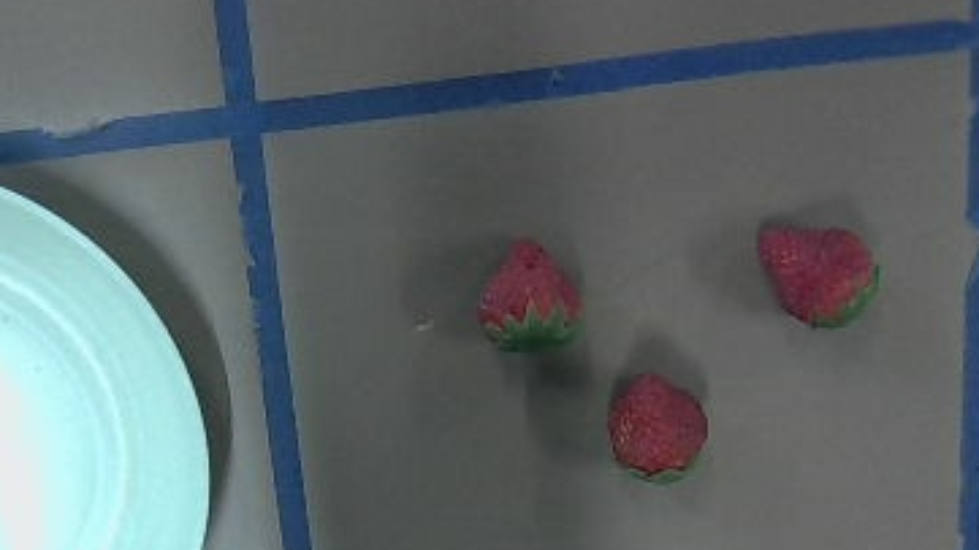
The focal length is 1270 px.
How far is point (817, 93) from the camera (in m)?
0.41
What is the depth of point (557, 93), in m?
0.41
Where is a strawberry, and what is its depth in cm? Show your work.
Location: (823, 272)
Endpoints: (771, 277), (877, 277)
Size in pixels = 877 - 771 = 106 px
Actual size ≈ 3.2 cm
Distance from the camera = focal length × actual size / size in pixels = 1270 × 3.2 / 106 = 38.3 cm
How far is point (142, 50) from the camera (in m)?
0.40
